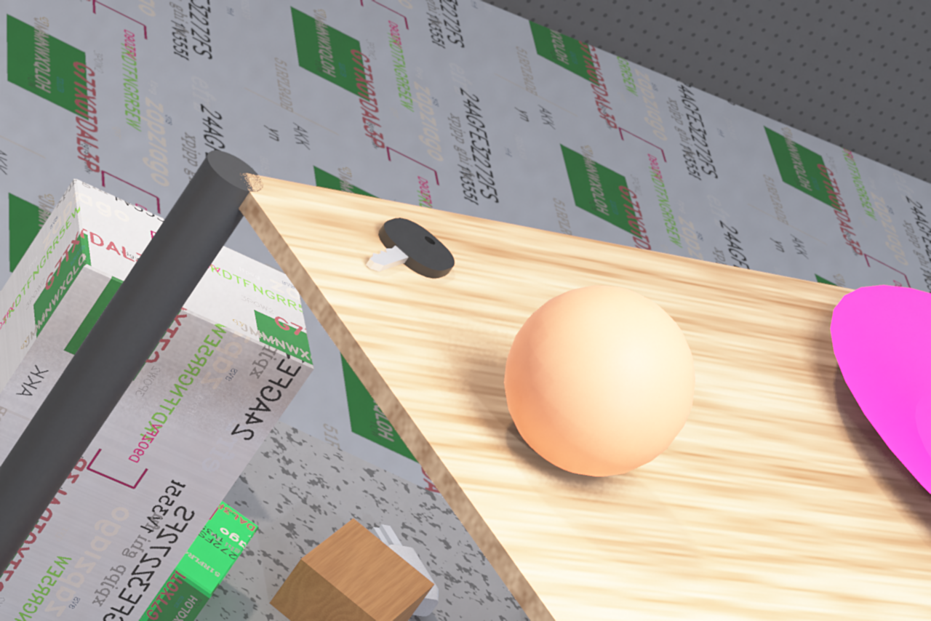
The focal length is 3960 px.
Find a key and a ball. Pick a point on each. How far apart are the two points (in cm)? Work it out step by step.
Key: pixel (412, 249), depth: about 124.3 cm
Ball: pixel (599, 380), depth: about 115.3 cm
Difference across the image: about 6.8 cm
Depth difference = 124.3 - 115.3 = 9.0 cm
Straight-line distance = sqrt(difference across the image^2 + depth difference^2) = sqrt(6.8^2 + 9.0^2) = 11.3 cm
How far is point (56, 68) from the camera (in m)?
4.074
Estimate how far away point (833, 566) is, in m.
1.242
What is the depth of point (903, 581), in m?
1.263
